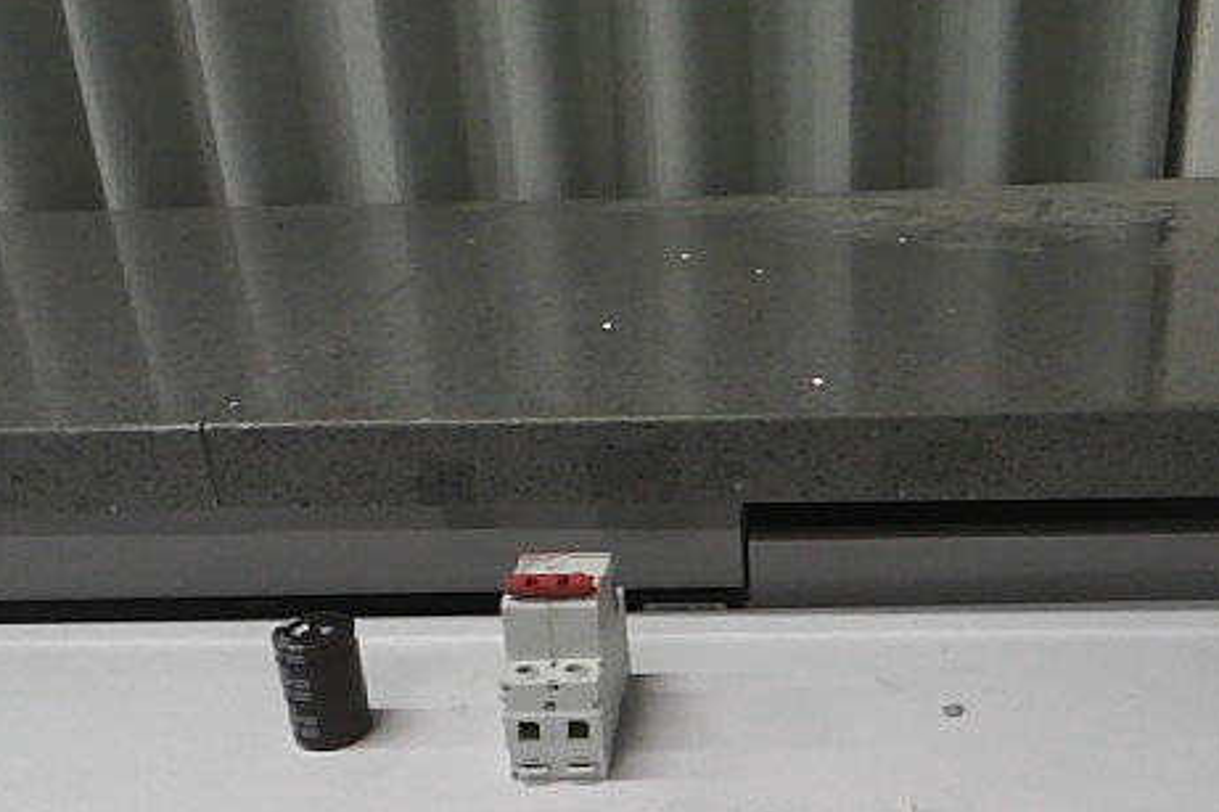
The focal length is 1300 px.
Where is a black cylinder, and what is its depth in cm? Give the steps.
Pixel: (315, 646)
Endpoints: (309, 614), (336, 746)
Apparent size = √((336 − 309)² + (746 − 614)²) = 135 px
True size ≈ 5.2 cm
Depth = focal length × true size ÷ apparent size = 1300 × 5.2 ÷ 135 = 50.1 cm
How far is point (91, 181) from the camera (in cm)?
114.3
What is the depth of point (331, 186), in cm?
113.2
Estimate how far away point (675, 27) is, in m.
1.038
